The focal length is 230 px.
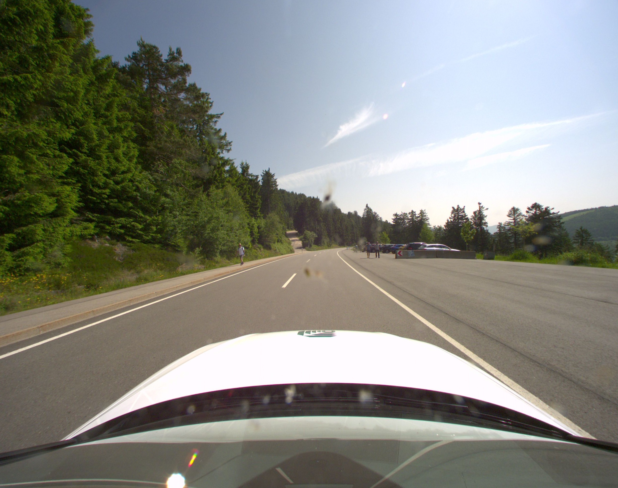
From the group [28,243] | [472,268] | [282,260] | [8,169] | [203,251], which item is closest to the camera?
[8,169]

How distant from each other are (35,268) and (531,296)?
15.7 meters

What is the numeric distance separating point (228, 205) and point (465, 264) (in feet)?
70.2

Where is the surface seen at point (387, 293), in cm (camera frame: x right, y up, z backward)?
(229, -155, -712)

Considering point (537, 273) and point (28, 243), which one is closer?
point (28, 243)

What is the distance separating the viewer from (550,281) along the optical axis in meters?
8.61

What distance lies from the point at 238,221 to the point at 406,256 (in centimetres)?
1711

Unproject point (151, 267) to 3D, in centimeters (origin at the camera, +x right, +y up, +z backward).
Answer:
(-896, -135, -1284)

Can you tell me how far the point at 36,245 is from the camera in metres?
8.69

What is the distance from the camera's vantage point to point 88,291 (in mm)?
8008

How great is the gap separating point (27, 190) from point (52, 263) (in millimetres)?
2737

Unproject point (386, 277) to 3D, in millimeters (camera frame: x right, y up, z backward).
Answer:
(3253, -1547, -10328)

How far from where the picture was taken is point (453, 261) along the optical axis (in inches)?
694

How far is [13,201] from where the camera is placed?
25.7ft

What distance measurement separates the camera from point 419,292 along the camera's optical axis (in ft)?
23.4

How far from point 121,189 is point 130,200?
4.34ft

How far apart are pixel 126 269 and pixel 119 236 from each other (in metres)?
3.93

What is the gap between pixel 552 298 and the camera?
6.11 meters

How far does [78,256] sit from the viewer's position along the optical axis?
10087 mm

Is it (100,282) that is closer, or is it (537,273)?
(100,282)

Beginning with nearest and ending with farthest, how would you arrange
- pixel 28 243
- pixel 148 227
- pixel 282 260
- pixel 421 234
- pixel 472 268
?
1. pixel 28 243
2. pixel 472 268
3. pixel 148 227
4. pixel 282 260
5. pixel 421 234

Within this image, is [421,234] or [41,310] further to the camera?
[421,234]

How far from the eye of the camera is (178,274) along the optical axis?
1247cm
